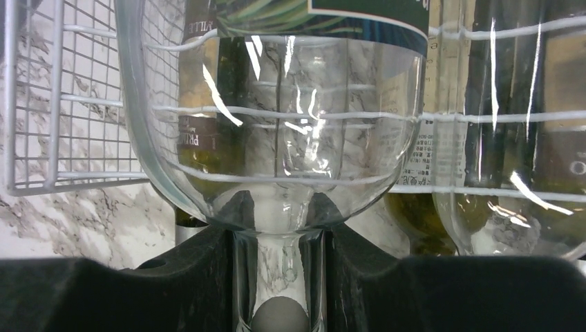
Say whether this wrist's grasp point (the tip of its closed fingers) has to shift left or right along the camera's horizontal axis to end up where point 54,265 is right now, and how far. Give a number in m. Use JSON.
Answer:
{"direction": "left", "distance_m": 0.022}

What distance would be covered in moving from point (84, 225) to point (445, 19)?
1.191ft

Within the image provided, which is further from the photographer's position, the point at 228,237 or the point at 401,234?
the point at 401,234

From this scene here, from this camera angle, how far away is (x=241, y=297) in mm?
110

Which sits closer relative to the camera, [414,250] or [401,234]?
[414,250]

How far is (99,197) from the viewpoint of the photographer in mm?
303

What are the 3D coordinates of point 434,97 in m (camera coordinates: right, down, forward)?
(0.083, -0.042, 0.177)

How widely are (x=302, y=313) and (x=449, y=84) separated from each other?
148 mm

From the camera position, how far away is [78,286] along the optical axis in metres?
0.04

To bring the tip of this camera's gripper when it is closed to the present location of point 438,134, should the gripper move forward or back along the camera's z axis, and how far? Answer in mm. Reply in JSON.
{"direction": "forward", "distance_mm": 27}

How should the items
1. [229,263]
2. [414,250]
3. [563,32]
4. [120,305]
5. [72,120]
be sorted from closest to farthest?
[120,305] < [229,263] < [563,32] < [414,250] < [72,120]

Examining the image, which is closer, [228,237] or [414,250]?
[228,237]

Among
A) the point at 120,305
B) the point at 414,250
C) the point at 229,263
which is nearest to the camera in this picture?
the point at 120,305

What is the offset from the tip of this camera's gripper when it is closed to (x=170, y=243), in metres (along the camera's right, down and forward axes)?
(-0.116, 0.055, 0.143)

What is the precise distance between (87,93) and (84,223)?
13.4 centimetres

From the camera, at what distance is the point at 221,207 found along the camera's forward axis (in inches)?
3.82

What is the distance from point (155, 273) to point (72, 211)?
1.055 ft

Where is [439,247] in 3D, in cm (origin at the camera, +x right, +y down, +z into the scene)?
(9.7, 5.4, 20.0)

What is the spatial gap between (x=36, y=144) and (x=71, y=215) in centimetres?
8.5

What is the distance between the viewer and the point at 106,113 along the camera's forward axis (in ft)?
0.99

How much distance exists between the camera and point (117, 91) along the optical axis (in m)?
0.30

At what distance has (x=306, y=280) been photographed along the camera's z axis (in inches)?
4.40

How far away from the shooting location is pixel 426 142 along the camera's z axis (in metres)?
0.18

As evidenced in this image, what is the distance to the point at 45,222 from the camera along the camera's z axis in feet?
1.03

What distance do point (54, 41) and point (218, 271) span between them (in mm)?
162

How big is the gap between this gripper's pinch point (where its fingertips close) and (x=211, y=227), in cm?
5.1

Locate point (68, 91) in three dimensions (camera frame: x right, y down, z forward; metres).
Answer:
(-0.235, -0.079, 0.309)
